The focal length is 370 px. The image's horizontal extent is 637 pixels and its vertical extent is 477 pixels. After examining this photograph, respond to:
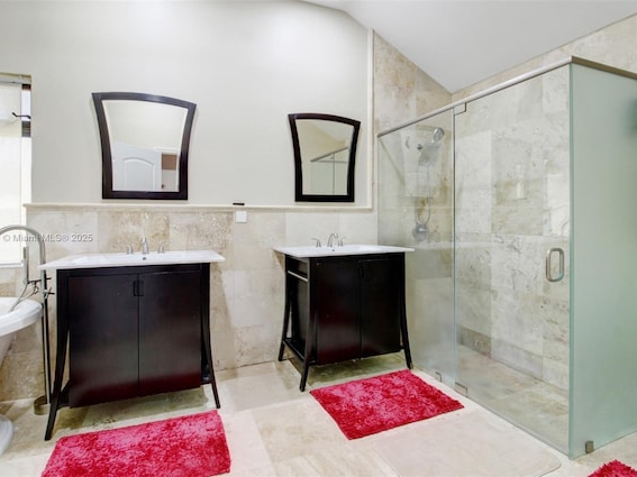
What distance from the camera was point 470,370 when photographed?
2701 mm

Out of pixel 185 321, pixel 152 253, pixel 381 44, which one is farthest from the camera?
pixel 381 44

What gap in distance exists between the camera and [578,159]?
186cm

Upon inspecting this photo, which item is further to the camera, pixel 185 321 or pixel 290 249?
pixel 290 249

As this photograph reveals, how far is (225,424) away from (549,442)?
1690 millimetres

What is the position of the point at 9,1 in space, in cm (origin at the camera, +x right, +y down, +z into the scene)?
(-192, -147, 226)

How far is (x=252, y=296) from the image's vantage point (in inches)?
114

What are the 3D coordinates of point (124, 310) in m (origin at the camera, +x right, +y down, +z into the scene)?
(-1.07, 0.40, 2.02)

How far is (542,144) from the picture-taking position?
2.46 meters

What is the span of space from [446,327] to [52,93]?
3.14 meters

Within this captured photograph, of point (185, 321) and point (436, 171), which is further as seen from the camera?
point (436, 171)

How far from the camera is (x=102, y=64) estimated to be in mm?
2474

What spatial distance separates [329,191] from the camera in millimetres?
3131

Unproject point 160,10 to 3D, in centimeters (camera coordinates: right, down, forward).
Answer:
(-112, -162, 261)

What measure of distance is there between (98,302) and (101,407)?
74 cm

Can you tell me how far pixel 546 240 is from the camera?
8.10 feet

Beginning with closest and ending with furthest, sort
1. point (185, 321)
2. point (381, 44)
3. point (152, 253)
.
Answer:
point (185, 321) → point (152, 253) → point (381, 44)

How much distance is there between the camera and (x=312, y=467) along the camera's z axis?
1.71m

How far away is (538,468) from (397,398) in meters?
0.81

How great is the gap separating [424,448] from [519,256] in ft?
5.11

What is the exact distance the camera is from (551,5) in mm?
2390

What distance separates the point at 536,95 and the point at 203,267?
2.28 metres

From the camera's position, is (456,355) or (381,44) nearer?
(456,355)
